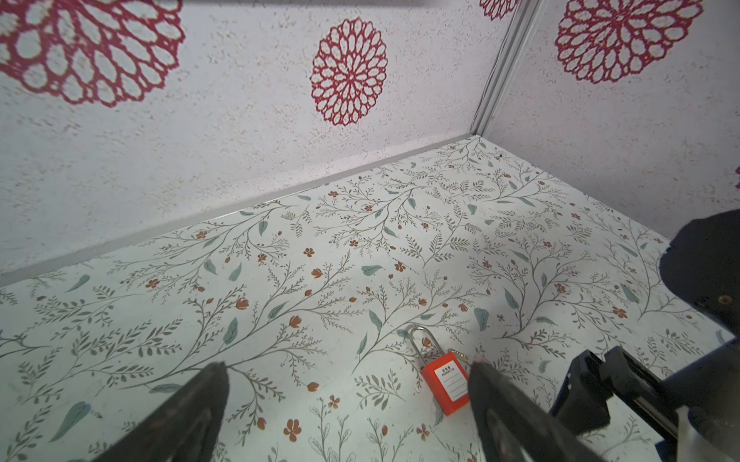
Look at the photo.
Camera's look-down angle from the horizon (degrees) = 44°
